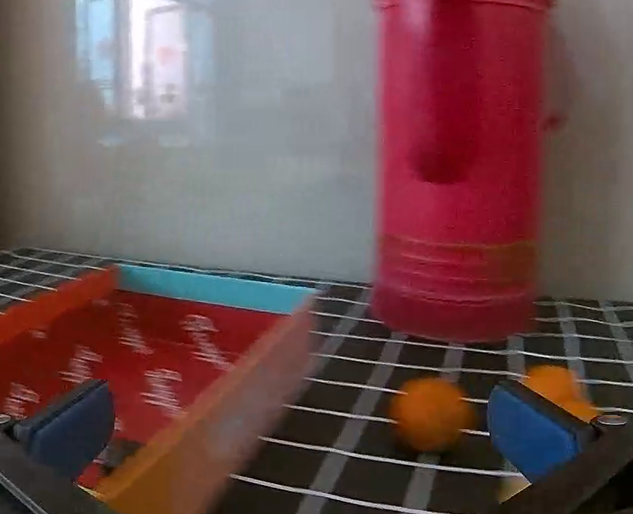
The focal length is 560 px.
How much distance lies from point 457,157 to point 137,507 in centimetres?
30.7

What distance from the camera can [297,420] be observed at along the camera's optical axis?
31.8 cm

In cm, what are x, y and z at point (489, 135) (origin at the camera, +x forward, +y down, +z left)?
(38.7, -8.6, -12.3)

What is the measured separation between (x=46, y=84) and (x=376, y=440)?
62.1 centimetres

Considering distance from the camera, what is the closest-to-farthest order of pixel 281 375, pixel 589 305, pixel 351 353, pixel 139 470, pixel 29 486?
1. pixel 29 486
2. pixel 139 470
3. pixel 281 375
4. pixel 351 353
5. pixel 589 305

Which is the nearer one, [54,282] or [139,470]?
[139,470]

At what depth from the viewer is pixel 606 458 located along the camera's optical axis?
0.074m

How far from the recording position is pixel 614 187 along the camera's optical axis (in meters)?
0.492

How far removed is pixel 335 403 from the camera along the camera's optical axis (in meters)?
0.338

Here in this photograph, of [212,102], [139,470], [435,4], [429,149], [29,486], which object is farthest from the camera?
[212,102]

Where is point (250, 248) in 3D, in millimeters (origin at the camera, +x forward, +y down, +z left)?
(620, -9, 72)

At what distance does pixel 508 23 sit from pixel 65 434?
38.3 centimetres

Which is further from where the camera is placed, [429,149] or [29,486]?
[429,149]

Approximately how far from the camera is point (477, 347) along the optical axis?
1.354 feet

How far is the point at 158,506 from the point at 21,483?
0.143 m

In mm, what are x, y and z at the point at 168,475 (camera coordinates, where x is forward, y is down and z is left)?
(200, 83, 55)

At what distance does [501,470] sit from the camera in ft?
0.867

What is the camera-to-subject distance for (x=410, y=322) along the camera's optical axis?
0.438m

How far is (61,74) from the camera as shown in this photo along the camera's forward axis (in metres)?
0.653

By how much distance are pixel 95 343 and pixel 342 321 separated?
0.197m

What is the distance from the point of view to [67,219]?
2.269 ft

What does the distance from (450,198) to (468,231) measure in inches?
1.09

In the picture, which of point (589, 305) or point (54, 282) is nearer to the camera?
point (589, 305)
